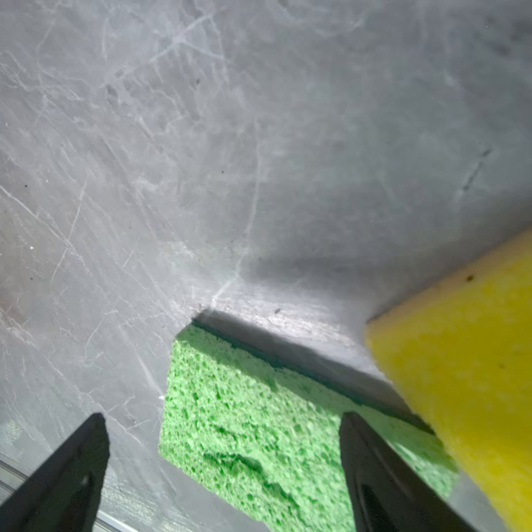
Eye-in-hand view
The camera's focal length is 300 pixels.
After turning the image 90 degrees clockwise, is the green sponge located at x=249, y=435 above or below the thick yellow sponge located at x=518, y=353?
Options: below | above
above
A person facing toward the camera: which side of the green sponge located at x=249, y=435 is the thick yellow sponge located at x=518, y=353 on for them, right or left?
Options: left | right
left
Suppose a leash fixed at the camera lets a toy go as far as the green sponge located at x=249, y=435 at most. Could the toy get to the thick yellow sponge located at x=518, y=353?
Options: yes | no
yes
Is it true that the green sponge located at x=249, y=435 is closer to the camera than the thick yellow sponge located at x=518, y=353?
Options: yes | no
no
